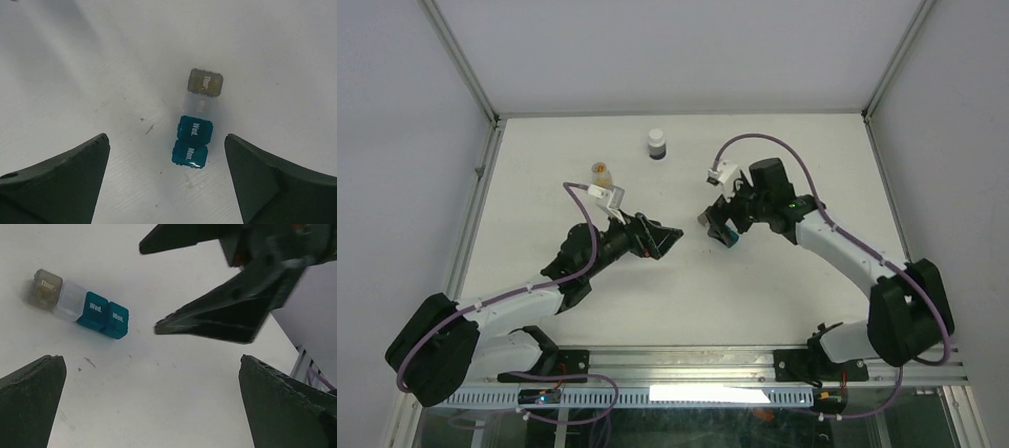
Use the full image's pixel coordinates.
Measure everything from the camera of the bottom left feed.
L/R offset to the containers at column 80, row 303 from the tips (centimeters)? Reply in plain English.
Taken left-right from the claw, the containers at column 80, row 303 is located 7.7 cm left.

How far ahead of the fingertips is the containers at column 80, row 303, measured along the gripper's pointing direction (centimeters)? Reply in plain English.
The fingertips would draw even with the containers at column 80, row 303 after a forward move of 14.8 cm.

